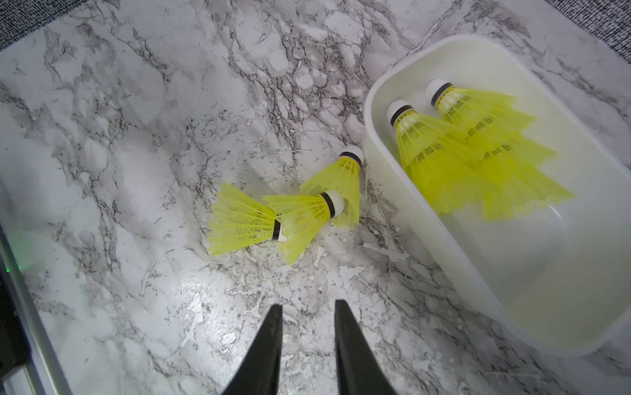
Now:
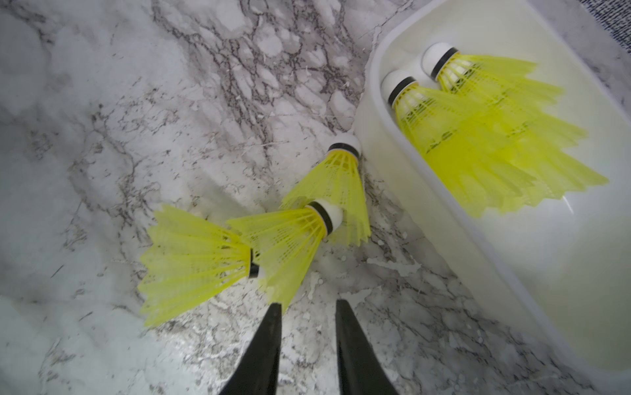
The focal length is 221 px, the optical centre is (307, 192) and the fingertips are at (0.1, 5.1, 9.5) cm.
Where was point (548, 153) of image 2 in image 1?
[519, 169]
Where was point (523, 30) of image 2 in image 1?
[503, 70]
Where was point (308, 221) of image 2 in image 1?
[319, 209]
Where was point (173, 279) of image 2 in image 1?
[224, 235]
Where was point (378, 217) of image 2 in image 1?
[375, 212]
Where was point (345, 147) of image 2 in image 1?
[350, 155]
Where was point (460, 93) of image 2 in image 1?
[450, 119]
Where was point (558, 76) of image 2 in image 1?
[533, 107]
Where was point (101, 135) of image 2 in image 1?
[190, 139]
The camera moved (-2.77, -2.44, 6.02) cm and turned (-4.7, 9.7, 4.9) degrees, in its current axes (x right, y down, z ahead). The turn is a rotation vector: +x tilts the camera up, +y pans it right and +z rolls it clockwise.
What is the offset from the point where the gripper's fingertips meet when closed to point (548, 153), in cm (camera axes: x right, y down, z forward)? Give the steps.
Same point in image 1: (519, 169)
Lens distortion: small
Without the rotation = (519, 169) rotated by (4.7, -9.7, -4.9) degrees = (456, 140)
Parallax in x = 456 - 548 = -92 px
Pixels from centre = 456 - 307 = 149 px
Depth = (focal length × move right - pixels from centre × move ahead) / parallax = (221 × (-2.77) - 149 × 6.02) / (-92) = (-612.17 - 896.98) / (-92) = -1509.15 / (-92) = 16.4 cm
Right of the camera ≈ 18.0 cm
Down from the camera ≈ -2.7 cm
From the fingertips = (right, down, depth) - fingertips = (18.0, -2.7, 16.4) - (0.1, 5.1, 9.5) = (17.9, -7.8, 6.9) cm
Between the fingers? no
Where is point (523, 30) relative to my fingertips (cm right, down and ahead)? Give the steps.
Same point in image 1: (503, 70)
Lens distortion: small
Without the rotation = (503, 70) rotated by (4.7, -9.7, -4.9) degrees = (441, 48)
Parallax in x = 441 - 523 = -82 px
Pixels from centre = 441 - 307 = 134 px
Depth = (focal length × move right - pixels from centre × move ahead) / parallax = (221 × (-2.77) - 134 × 6.02) / (-82) = (-612.17 - 806.68) / (-82) = -1418.85 / (-82) = 17.3 cm
Right of the camera ≈ 17.0 cm
Down from the camera ≈ -11.8 cm
From the fingertips = (right, down, depth) - fingertips = (17.0, -11.8, 17.3) - (0.1, 5.1, 9.5) = (16.9, -16.9, 7.8) cm
Between the fingers? no
